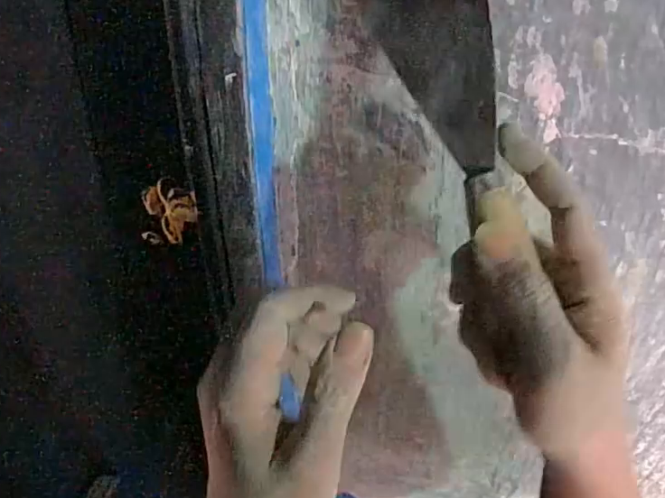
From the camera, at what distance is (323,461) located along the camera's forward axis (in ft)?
0.695

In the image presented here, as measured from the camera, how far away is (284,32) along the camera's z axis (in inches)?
10.95

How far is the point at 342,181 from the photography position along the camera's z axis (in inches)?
13.00

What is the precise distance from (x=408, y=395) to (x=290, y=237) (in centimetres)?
16.7

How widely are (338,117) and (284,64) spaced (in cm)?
4.2

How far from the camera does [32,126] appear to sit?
0.881ft

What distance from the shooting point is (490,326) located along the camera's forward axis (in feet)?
0.714

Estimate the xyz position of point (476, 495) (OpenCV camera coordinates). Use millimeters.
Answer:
(145, 248, 511)

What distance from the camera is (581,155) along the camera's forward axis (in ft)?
0.859

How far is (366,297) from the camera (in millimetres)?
381

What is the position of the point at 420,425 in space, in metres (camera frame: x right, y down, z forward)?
(0.076, 0.151, 0.459)

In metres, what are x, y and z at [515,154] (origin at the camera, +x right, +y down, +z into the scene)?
(0.075, -0.040, 0.219)

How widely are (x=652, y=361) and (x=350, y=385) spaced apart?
0.763 ft

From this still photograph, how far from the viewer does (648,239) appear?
10.75 inches

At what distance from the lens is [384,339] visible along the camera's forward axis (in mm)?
404

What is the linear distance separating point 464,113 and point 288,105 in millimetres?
116
